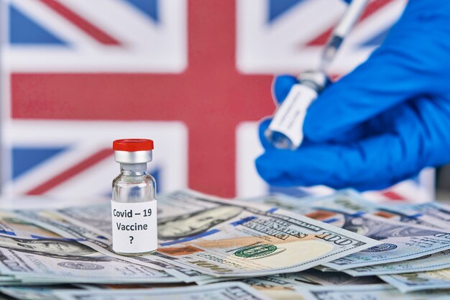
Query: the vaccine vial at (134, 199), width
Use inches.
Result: About 0.5 in.
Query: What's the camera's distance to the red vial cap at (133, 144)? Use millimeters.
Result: About 282 mm.
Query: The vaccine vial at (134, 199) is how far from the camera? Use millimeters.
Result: About 293 mm.
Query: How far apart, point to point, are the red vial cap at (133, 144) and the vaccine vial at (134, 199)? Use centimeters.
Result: About 2.1 cm.
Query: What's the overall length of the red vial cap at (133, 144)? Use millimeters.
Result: About 12 mm.
